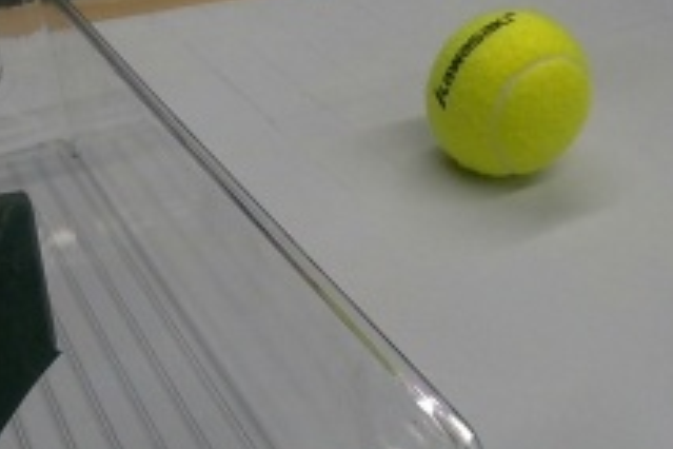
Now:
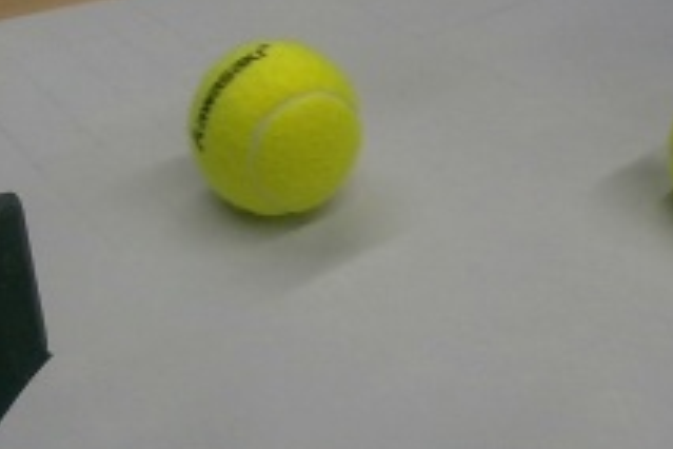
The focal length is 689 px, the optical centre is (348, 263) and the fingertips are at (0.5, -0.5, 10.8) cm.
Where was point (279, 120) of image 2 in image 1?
[526, 80]
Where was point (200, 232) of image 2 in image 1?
[427, 186]
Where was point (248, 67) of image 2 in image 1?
[496, 31]
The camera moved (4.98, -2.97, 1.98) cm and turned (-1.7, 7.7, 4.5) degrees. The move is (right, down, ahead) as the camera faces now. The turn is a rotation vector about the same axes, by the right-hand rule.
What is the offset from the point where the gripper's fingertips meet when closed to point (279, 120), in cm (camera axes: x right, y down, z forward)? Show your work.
Match in image 1: (526, 80)
Lens distortion: small
Corrected for the turn = (526, 80) rotated by (1.7, -7.7, -4.5) degrees = (416, 53)
Shift in x = 416 - 279 = 137 px
Pixels from centre = 416 - 348 = 68 px
Depth = (focal length * move right - pixels from centre * move ahead) / shift = (689 * 4.98 - 68 * 1.98) / 137 = (3431.22 - 134.64) / 137 = 3296.58 / 137 = 24.1 cm
Right of the camera = (x - centre x) * depth / focal length = (279 - 348) * 24.1 / 689 = -2.4 cm
Down from the camera = (y - centre y) * depth / focal length = (120 - 263) * 24.1 / 689 = -5.0 cm
Offset = (right, down, depth) - fingertips = (-2.4, -5.0, 24.1) - (0.5, -0.5, 10.8) = (-2.9, -4.5, 13.3) cm
Would the fingertips close on that exact spot? no
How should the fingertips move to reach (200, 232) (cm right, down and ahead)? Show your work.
Match in image 1: (427, 186)
Lens distortion: small
Corrected for the turn = (427, 186) rotated by (1.7, -7.7, -4.5) degrees = (327, 163)
Shift in x = 327 - 200 = 127 px
Pixels from centre = 327 - 348 = -21 px
Depth = (focal length * move right - pixels from centre * move ahead) / shift = (689 * 4.98 - (-21) * 1.98) / 127 = (3431.22 - (-41.58)) / 127 = 3472.8 / 127 = 27.3 cm
Right of the camera = (x - centre x) * depth / focal length = (200 - 348) * 27.3 / 689 = -5.9 cm
Down from the camera = (y - centre y) * depth / focal length = (232 - 263) * 27.3 / 689 = -1.2 cm
Offset = (right, down, depth) - fingertips = (-5.9, -1.2, 27.3) - (0.5, -0.5, 10.8) = (-6.4, -0.7, 16.5) cm
Would the fingertips close on that exact spot? no
